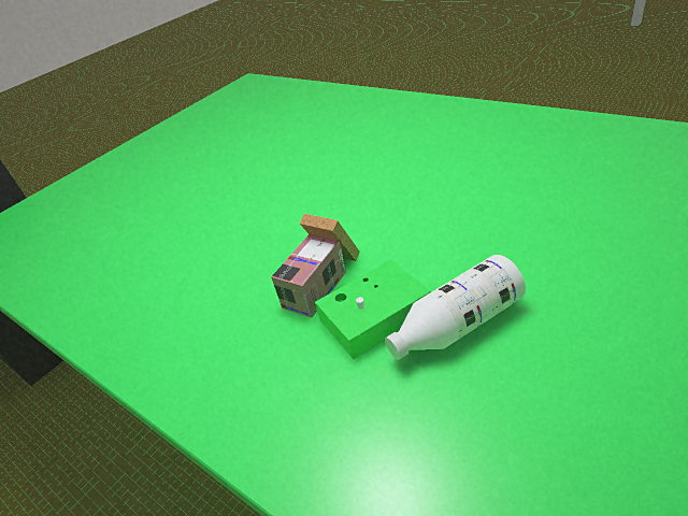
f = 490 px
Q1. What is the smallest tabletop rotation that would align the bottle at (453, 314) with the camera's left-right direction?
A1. 32°

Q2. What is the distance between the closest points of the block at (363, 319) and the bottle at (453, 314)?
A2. 0.008 metres

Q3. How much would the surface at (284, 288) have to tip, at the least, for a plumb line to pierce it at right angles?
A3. 90°

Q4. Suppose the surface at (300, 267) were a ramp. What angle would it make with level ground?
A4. 0°

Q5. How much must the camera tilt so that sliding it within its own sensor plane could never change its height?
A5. 50°

